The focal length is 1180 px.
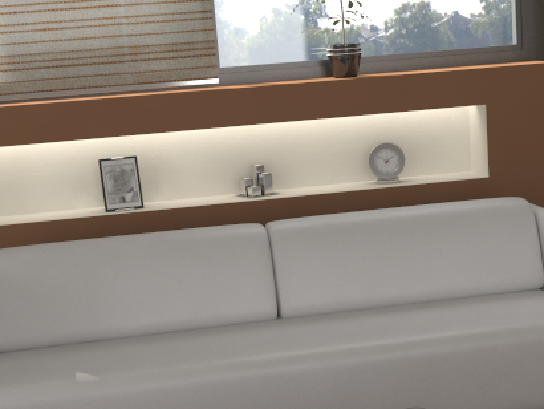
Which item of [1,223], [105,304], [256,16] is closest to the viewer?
[105,304]

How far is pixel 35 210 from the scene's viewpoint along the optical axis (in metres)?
5.09

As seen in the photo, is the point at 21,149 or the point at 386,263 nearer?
the point at 386,263

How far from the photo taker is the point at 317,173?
5.24 metres

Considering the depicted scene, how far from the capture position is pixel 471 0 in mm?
5336

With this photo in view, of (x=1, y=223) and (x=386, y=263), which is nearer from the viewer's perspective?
(x=386, y=263)

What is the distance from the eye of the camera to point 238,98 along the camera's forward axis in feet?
16.1

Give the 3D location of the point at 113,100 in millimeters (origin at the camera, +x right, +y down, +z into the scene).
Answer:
(-635, -415, 4824)

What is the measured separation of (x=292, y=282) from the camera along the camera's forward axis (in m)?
4.40

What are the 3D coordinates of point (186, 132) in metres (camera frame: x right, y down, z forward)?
(-0.37, -0.31, 5.13)

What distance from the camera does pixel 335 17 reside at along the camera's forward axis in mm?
5142

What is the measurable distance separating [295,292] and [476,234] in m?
0.75

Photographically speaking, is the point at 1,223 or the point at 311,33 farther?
the point at 311,33

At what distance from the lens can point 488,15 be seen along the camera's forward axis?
17.6 feet

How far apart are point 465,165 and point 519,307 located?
1229mm

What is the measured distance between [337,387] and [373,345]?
0.18 m

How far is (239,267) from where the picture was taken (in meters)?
4.39

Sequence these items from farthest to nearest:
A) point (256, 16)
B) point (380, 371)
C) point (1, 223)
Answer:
point (256, 16) → point (1, 223) → point (380, 371)

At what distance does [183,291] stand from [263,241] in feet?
1.17

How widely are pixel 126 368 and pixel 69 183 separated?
144 centimetres

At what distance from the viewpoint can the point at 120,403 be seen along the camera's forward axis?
3768 mm

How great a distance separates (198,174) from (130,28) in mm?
696

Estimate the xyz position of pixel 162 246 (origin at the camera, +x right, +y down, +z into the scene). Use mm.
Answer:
(-404, 157, 4393)
